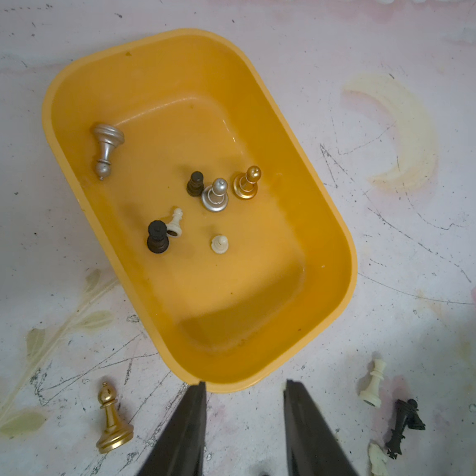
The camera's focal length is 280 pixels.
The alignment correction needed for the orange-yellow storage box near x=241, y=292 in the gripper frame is 0.2 inches to the left and 2.6 inches down.
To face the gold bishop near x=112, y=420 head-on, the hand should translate 3.8 inches to the left and 4.5 inches down.
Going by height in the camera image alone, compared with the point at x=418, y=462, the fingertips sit higher.
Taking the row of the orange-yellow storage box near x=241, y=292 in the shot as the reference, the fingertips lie below it.
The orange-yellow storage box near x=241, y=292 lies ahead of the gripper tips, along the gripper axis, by 5.8 inches.
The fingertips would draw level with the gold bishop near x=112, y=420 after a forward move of 2.6 inches.
